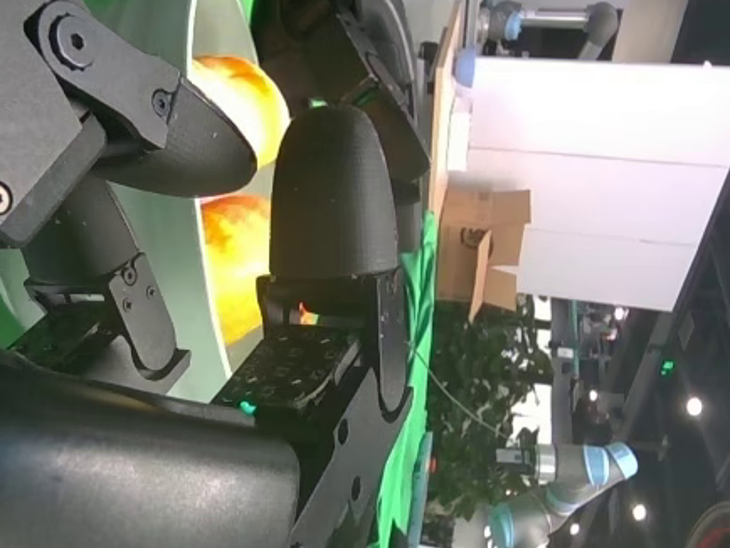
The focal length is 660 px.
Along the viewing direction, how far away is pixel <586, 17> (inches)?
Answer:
Around 108.9 in.
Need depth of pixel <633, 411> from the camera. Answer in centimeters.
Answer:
Its depth is about 542.1 cm.
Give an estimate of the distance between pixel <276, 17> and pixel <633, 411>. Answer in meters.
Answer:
5.685 m or so.
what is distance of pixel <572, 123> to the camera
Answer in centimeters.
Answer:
Roughly 249.0 cm.
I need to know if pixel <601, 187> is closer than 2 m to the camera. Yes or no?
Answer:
No.
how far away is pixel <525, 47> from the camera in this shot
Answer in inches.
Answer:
119.5 in or so.
